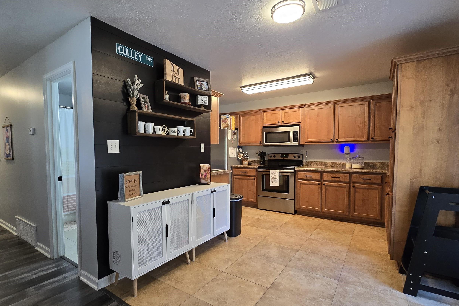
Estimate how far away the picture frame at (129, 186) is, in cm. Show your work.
Edge pixels: (129, 172), (129, 200)
Real span ≈ 26.9 cm
Span in pixels = 200 − 172 = 28 px
Focal length ≈ 220 px
Distance = focal length × real span ÷ span in pixels = 220 × 26.9 ÷ 28 = 211.4 cm
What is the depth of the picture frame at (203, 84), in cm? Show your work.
Edge pixels: (194, 82), (210, 86)
Real span ≈ 23.5 cm
Span in pixels = √((210 − 194)² + (86 − 82)²) = 16 px
Distance = focal length × real span ÷ span in pixels = 220 × 23.5 ÷ 16 = 323.1 cm
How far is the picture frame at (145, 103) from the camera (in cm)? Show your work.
Edge pixels: (142, 94), (147, 111)
Real span ≈ 19.2 cm
Span in pixels = √((147 − 142)² + (111 − 94)²) = 18 px
Distance = focal length × real span ÷ span in pixels = 220 × 19.2 ÷ 18 = 234.7 cm
